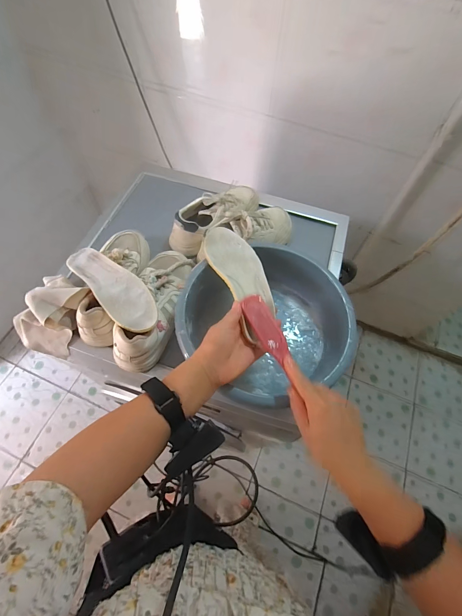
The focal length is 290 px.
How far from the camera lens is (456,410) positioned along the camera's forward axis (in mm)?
1439

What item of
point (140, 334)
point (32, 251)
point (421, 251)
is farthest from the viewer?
point (32, 251)

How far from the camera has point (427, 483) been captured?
123.8 centimetres

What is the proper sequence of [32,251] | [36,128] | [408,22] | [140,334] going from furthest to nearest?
[32,251] → [36,128] → [408,22] → [140,334]

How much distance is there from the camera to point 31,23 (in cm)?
101.6

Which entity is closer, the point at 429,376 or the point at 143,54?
the point at 143,54

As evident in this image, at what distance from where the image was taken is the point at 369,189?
0.947 meters

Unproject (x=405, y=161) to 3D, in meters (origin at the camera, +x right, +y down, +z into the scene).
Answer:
(0.505, -0.424, 0.826)

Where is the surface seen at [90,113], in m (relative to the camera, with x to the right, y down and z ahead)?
(-0.611, -0.846, 1.243)

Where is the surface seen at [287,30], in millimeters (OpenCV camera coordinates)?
(140, -679, 700)

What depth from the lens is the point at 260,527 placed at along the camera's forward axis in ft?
3.519

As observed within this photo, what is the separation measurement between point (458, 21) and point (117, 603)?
1.041 m

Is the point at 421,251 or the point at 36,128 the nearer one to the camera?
the point at 421,251

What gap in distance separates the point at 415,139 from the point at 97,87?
3.977 feet

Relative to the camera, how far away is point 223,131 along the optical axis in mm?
1033

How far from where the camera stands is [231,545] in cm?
41.1

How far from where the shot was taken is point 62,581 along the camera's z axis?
0.211 metres

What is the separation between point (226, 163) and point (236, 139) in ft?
0.330

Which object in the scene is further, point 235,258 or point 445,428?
point 445,428

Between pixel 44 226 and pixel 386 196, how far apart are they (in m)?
1.552

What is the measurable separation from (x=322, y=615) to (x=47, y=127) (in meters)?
2.211

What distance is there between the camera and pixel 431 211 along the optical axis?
90.7 centimetres

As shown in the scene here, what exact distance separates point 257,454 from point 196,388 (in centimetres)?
105.9
